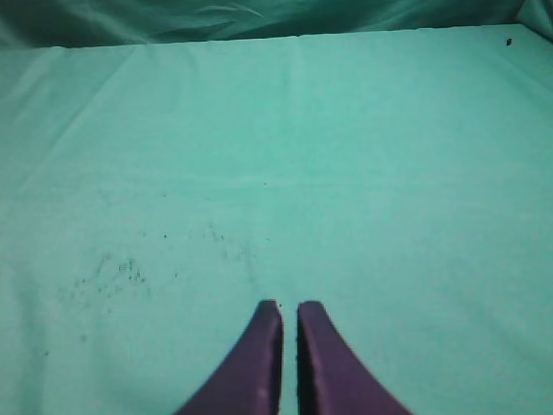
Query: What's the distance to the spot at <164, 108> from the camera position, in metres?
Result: ~0.53 metres.
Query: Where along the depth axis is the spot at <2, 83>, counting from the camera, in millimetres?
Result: ~629 millimetres.
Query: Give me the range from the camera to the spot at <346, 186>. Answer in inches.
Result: ~15 inches.
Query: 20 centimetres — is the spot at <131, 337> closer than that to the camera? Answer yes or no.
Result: No.
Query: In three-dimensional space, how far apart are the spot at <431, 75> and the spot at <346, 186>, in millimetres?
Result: ~228 millimetres.
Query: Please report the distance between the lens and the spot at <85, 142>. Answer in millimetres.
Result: ~483 millimetres.
